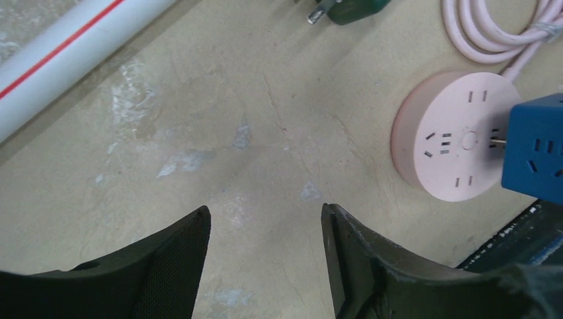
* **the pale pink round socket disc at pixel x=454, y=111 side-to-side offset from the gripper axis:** 12.9 cm right.
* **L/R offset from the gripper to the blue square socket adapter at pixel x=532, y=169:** 16.9 cm right.
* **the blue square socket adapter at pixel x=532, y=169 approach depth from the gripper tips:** 3.7 cm.
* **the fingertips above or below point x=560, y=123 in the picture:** Below.
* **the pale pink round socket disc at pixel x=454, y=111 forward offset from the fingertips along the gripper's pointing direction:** 8.2 cm.
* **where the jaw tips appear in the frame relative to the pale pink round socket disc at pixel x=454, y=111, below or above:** Below.
